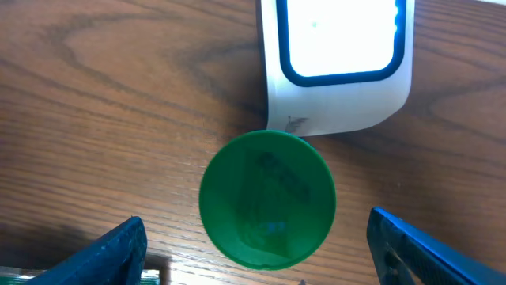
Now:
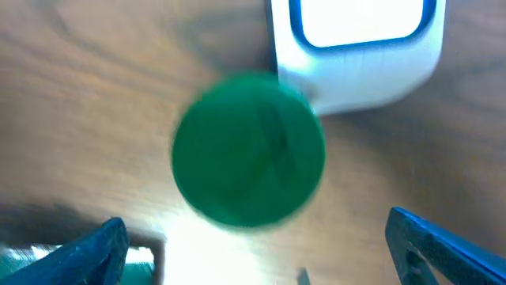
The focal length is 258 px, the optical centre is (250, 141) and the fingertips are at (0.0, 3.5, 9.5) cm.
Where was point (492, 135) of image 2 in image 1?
[465, 151]
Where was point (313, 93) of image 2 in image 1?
[301, 119]
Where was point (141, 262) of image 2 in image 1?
[147, 279]
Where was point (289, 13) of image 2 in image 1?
[278, 48]
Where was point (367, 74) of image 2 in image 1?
[349, 102]
